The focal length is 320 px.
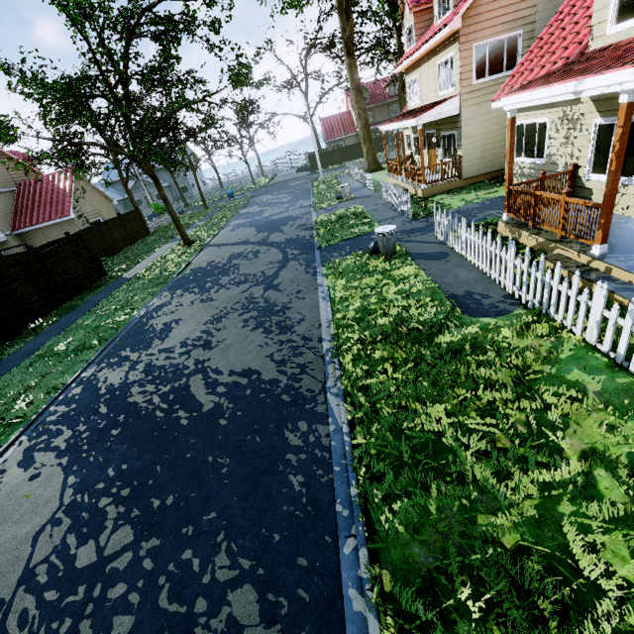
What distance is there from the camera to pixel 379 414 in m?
4.78

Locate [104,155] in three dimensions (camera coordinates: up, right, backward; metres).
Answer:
(14.91, -19.56, -29.19)

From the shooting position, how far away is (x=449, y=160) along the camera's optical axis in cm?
1518

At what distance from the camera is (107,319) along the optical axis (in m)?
11.8

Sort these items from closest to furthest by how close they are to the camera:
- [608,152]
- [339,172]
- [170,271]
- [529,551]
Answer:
[529,551] < [608,152] < [170,271] < [339,172]

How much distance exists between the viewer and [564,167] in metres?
10.2

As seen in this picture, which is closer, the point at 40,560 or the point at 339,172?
the point at 40,560

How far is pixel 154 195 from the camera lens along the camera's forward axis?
55344mm

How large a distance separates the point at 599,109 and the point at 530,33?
865 cm

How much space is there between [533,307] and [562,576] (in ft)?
15.2

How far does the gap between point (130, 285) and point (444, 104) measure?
16598 mm

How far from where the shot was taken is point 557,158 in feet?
34.1

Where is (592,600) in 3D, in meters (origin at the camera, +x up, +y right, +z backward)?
(-2.43, 2.36, -2.72)

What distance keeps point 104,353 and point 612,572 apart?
1131 cm

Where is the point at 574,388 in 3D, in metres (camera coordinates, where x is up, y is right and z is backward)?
(-0.99, 3.54, -4.36)

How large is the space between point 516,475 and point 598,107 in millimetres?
9074

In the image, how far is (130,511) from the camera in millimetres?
4531

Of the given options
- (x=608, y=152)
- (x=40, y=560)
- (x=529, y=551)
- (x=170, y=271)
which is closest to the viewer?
(x=529, y=551)

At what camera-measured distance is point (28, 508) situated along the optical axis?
5043 millimetres

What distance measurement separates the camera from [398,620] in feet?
9.32

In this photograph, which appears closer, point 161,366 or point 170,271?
point 161,366

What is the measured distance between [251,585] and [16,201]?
35.4 m

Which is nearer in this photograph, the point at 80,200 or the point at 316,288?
the point at 316,288
